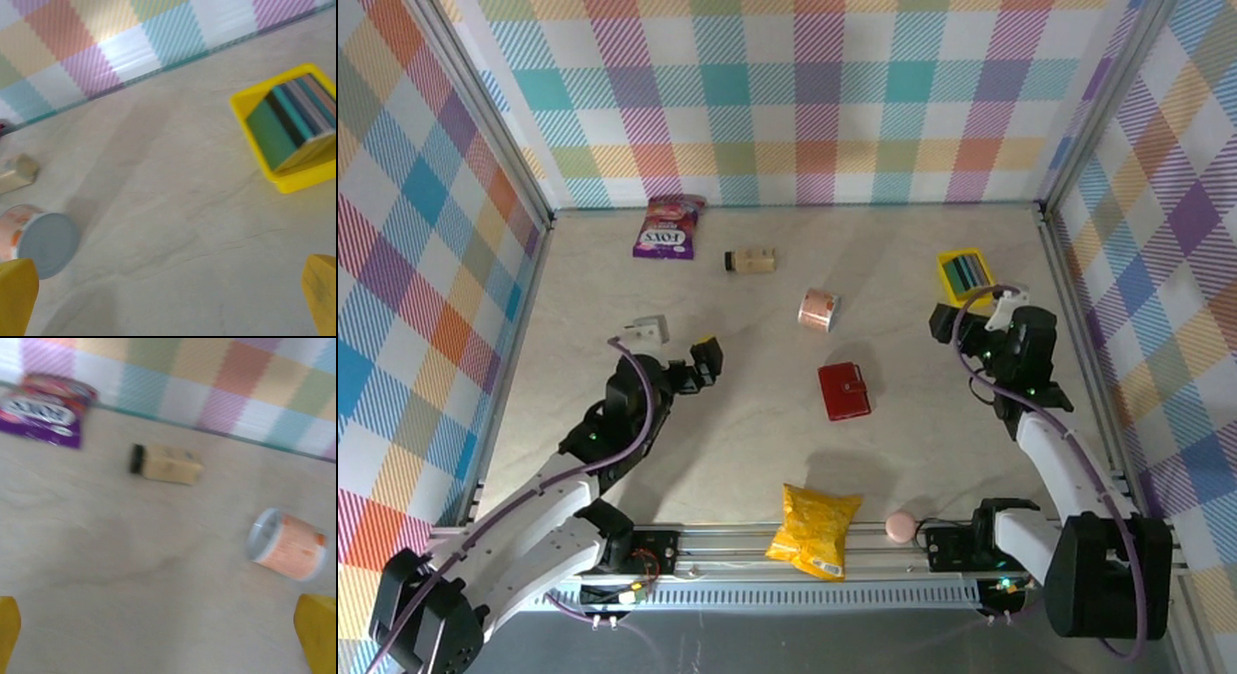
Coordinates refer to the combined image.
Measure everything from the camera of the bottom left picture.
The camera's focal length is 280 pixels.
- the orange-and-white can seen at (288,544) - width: 10 cm.
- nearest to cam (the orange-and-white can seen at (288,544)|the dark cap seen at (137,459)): The orange-and-white can.
